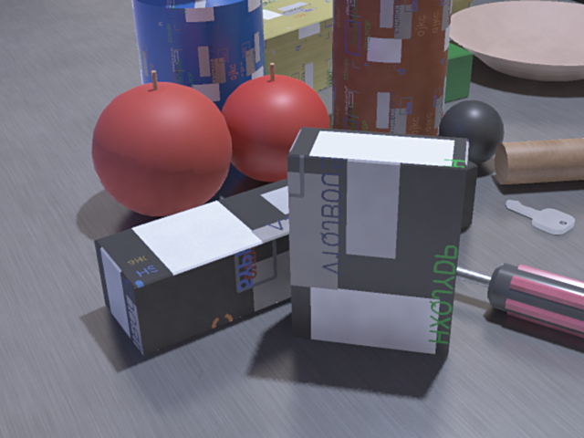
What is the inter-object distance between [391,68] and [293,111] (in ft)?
0.248

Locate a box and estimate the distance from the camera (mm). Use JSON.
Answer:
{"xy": [375, 236], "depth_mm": 330}

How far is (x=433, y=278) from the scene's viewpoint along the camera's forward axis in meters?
0.334

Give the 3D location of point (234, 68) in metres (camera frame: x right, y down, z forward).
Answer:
(-0.036, -0.094, 0.508)

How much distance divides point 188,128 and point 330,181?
12.7cm

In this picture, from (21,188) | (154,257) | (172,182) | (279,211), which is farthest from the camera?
(21,188)

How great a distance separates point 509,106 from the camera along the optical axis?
58.4 cm

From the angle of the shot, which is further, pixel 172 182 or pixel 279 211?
pixel 172 182

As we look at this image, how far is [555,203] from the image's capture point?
0.463 meters

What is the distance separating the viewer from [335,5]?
0.500 metres

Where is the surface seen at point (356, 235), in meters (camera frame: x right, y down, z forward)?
(0.026, 0.007, 0.331)

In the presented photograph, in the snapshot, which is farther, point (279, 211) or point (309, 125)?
point (309, 125)

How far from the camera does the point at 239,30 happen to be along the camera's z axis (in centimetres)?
49.9

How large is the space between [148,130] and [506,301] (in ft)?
0.644

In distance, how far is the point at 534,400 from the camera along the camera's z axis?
32.9 cm

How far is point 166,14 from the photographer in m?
0.486

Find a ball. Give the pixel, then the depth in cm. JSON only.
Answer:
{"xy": [474, 128], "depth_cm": 48.1}

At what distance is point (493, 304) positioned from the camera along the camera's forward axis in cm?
37.3

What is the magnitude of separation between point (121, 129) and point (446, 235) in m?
0.186
